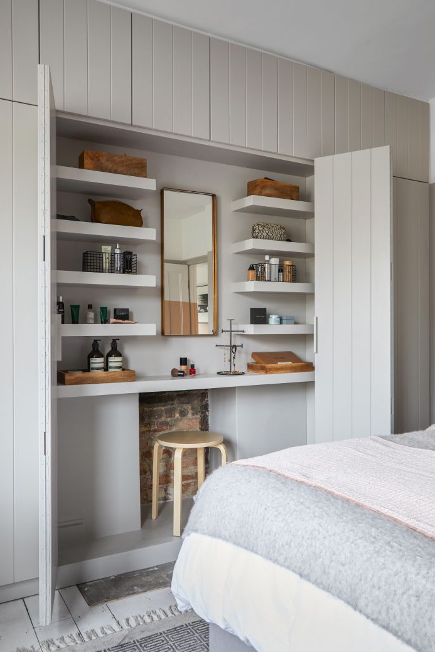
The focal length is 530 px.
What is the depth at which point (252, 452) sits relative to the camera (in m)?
3.44

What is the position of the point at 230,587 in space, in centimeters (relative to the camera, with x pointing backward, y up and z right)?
(-152, -75, 4)

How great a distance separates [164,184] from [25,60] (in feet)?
3.38

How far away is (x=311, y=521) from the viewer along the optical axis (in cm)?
134

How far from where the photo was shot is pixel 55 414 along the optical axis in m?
2.38

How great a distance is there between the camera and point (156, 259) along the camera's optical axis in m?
3.21

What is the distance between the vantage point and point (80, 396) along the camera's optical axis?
8.94 feet

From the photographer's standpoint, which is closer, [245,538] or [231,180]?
[245,538]

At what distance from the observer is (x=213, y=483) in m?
1.78

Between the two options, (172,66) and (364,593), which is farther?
(172,66)

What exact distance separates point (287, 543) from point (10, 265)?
180 cm

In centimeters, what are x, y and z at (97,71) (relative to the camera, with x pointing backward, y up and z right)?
(-269, 131, -62)

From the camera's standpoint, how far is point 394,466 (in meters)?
1.71

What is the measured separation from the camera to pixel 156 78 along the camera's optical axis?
9.43ft

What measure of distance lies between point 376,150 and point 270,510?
101 inches

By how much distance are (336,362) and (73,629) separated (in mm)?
2078

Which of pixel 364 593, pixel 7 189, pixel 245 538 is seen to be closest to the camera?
pixel 364 593

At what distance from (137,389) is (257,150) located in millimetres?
1620

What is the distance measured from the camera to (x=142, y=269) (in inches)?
125

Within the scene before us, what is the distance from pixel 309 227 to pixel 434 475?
2403mm

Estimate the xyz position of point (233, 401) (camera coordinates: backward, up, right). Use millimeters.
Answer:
(-3423, -492, 102)

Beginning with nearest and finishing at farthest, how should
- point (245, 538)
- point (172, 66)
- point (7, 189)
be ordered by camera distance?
point (245, 538) < point (7, 189) < point (172, 66)
